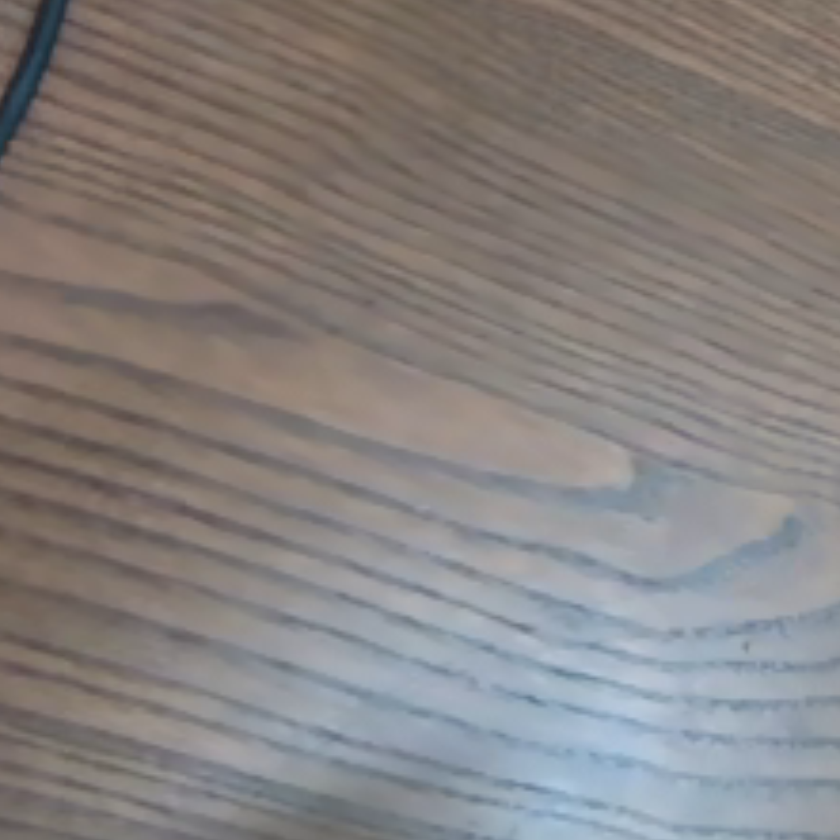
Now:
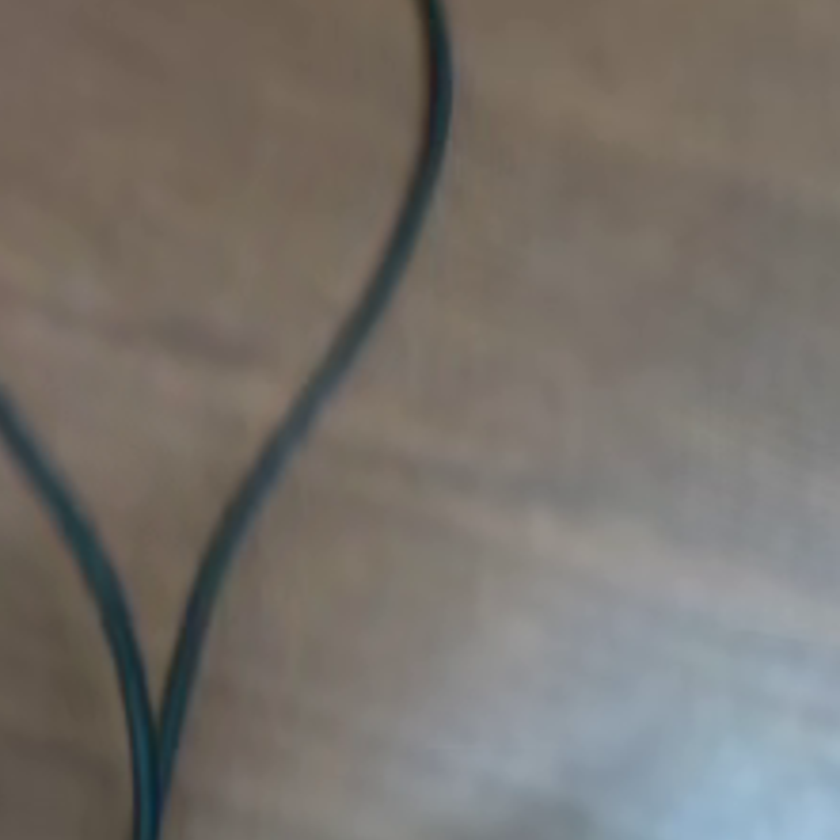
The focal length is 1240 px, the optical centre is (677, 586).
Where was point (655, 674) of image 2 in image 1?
[364, 512]
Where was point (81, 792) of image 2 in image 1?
out of view
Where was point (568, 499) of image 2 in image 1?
[256, 327]
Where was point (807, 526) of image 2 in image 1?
[523, 351]
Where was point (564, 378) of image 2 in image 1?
[244, 195]
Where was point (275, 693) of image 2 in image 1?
out of view
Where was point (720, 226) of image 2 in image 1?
[413, 29]
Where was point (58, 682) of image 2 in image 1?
out of view
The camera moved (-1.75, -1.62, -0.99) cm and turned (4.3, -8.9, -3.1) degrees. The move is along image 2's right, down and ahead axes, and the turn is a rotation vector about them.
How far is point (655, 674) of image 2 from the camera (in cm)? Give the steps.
Match in image 1: (364, 512)
Lens distortion: small
Without the rotation = (364, 512) rotated by (-4.3, 8.9, 3.1) degrees = (565, 595)
Parallax in x = 565 − 655 = -90 px
Pixels from centre = 565 − 677 = -112 px
Depth = (focal length × move right − pixels from centre × move ahead) ÷ parallax = (1240 × (-1.75) − (-112) × (-0.99)) ÷ (-90) = (-2170 − 110.88) ÷ (-90) = -2280.88 ÷ (-90) = 25.3 cm
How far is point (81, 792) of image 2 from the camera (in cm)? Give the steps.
Match in image 1: out of view, so can't triangulate
Depth by eye ≈ 22.4 cm
